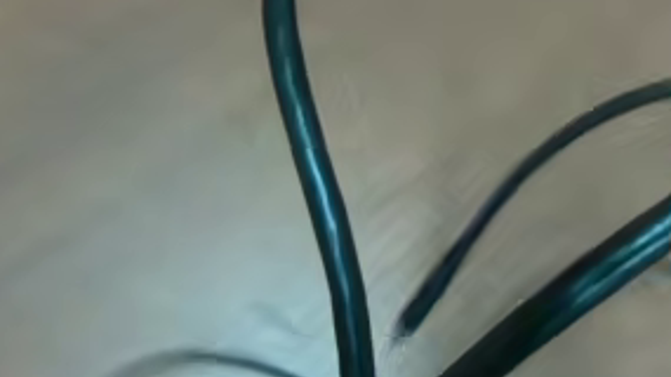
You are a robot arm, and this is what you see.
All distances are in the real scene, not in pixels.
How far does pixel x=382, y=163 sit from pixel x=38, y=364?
20.5 centimeters.

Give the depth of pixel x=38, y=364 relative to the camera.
38.6 centimeters.

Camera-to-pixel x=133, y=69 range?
43.1 centimeters.

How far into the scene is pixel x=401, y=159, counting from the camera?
40.8 centimeters.

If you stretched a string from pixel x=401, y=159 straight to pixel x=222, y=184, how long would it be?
9.6 centimeters.

